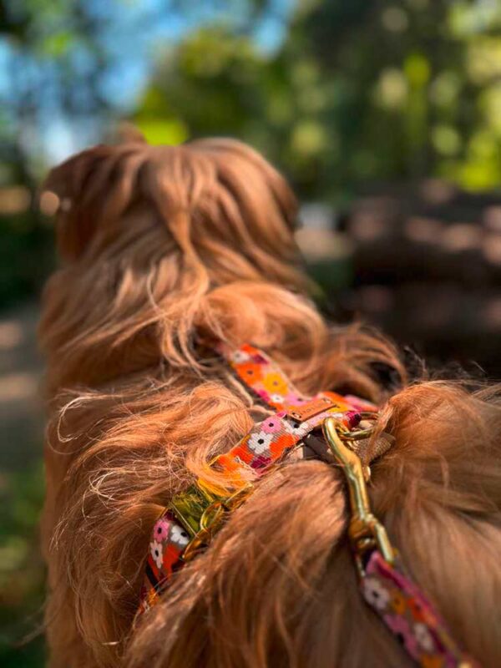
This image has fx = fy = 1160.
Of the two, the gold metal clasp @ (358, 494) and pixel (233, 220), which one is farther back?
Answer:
pixel (233, 220)
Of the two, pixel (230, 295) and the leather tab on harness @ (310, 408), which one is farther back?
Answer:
pixel (230, 295)
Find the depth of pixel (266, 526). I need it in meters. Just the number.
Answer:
0.490
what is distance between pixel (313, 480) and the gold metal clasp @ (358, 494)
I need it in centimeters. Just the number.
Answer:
2.4
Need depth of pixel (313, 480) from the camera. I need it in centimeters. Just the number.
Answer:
50.5
